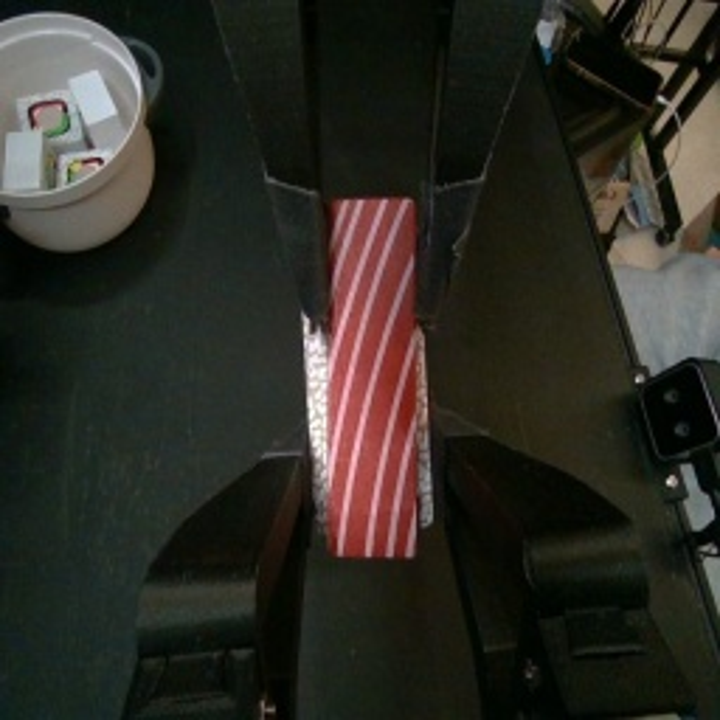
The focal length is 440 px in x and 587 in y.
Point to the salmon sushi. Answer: I don't see the salmon sushi anywhere in the frame.
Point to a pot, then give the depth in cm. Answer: (105, 212), 32 cm
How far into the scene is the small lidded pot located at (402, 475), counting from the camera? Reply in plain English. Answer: I don't see any small lidded pot in this image.
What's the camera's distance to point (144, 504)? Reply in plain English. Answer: Its depth is about 29 cm.
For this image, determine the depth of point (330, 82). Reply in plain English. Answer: Estimated at 42 cm.
